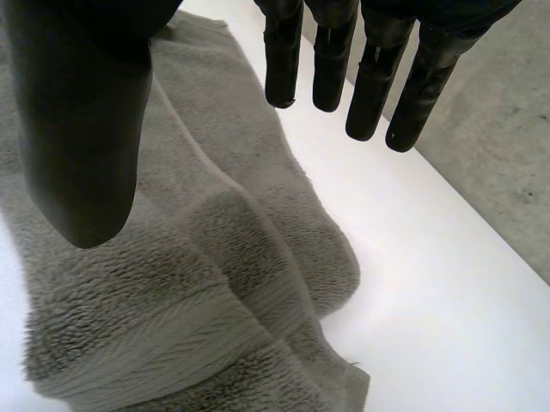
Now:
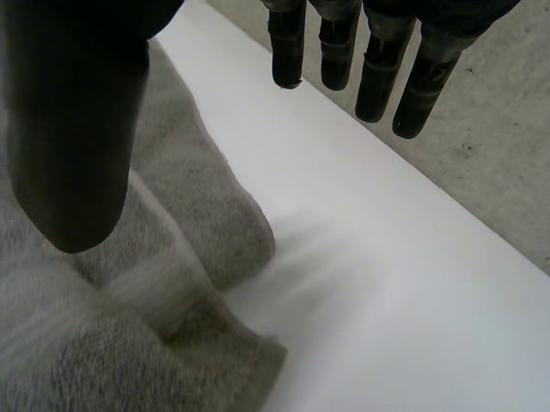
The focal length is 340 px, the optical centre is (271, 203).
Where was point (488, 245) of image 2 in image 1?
[539, 294]
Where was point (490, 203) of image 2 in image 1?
[544, 252]
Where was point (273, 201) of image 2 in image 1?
[348, 228]
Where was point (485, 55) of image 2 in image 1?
out of view
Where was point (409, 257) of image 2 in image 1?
[467, 299]
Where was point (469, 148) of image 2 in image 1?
[530, 193]
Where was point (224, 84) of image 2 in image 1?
[300, 103]
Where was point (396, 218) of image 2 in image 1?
[454, 257]
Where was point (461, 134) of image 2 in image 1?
[523, 179]
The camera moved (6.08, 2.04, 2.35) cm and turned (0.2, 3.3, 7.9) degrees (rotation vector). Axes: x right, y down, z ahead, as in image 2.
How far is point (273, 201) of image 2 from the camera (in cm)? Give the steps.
In image 1: (348, 228)
Lens distortion: small
With the camera's turn undone = (348, 228) rotated by (-0.2, -3.3, -7.9) degrees = (330, 220)
Parallax in x = 330 - 273 = 57 px
Pixels from centre = 330 - 271 = 59 px
Depth = (focal length * move right - pixels from centre * move ahead) / parallax = (340 * 6.08 - 59 * 2.35) / 57 = (2067.2 - 138.65) / 57 = 1928.55 / 57 = 33.8 cm
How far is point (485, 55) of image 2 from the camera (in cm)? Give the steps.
In image 1: out of view, so can't triangulate
Estimated depth ~ 49.3 cm
